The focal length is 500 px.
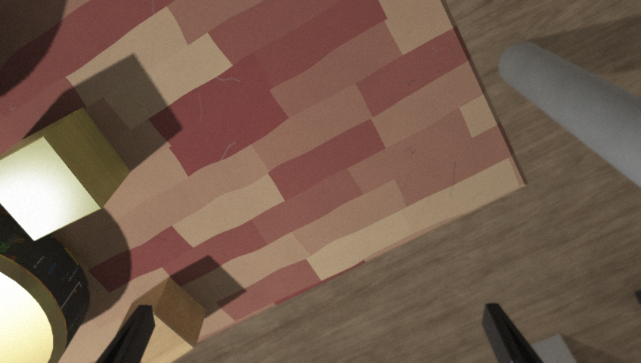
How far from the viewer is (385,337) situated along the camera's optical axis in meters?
1.356

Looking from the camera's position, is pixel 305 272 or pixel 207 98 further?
pixel 305 272

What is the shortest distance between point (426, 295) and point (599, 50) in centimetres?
69.0

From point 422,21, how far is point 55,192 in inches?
6.23

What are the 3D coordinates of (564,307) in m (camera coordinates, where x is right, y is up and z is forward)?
(0.640, -0.331, 1.312)

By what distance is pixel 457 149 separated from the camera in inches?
8.78

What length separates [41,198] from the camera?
0.194m

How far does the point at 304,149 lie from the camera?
223 mm

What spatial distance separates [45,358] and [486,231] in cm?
111.0

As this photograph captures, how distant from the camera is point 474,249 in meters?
1.230

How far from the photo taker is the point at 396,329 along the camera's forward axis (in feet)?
4.405

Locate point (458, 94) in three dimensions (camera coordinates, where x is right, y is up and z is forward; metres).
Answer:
(0.059, 0.037, 0.212)

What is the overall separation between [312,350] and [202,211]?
1225 mm

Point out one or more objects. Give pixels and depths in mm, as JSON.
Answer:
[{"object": "cube", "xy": [59, 175], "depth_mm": 190}]

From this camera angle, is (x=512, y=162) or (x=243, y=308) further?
(x=243, y=308)

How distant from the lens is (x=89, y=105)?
21.3 cm

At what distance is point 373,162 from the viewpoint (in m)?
0.226

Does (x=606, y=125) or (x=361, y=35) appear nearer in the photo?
(x=361, y=35)
